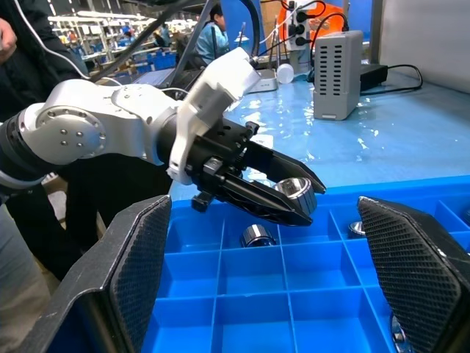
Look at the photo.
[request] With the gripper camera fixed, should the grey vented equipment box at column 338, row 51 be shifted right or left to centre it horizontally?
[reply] left
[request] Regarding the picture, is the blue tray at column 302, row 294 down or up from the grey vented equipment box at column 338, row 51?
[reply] down
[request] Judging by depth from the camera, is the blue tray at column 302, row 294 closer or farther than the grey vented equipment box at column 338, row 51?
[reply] closer
